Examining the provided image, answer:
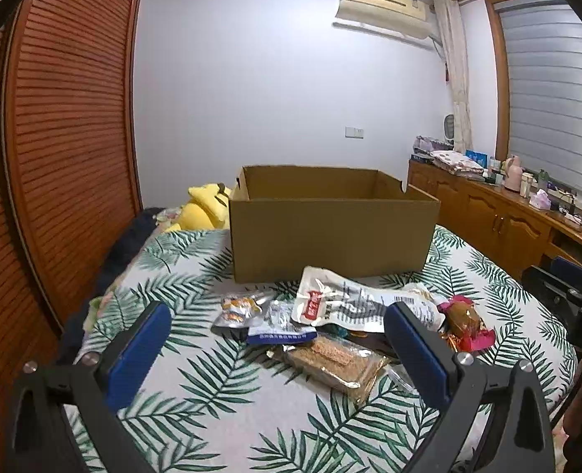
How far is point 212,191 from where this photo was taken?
1.049 metres

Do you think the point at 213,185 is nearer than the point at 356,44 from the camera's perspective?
Yes

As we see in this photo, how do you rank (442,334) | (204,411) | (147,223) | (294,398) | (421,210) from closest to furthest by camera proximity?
(204,411) < (294,398) < (442,334) < (421,210) < (147,223)

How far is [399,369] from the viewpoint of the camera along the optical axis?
0.219 metres

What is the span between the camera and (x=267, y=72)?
172.7 cm

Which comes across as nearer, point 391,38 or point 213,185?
point 213,185

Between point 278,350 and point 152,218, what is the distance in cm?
111.7

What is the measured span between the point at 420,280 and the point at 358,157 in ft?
6.463

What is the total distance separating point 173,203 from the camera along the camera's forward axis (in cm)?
208.2

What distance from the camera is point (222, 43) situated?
1.560m

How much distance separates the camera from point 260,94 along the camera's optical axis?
70.87 inches

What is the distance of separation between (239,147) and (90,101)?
1.426 m

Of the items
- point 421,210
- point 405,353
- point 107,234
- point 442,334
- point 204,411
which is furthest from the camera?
point 107,234

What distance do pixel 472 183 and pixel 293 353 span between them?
1782 millimetres

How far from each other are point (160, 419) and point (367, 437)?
0.173 metres

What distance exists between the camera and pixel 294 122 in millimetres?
1938

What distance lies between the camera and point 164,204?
2.069 meters

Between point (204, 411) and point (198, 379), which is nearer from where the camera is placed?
point (204, 411)

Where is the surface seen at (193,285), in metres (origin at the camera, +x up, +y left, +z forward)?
(-0.070, 0.139, 0.341)

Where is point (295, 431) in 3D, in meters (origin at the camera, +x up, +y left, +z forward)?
(-0.159, -0.006, 0.163)

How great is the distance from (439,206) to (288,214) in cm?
22.9

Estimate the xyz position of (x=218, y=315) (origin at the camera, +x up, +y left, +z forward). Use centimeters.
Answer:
(-9.2, 8.3, 27.5)

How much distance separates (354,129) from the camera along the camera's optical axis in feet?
6.629
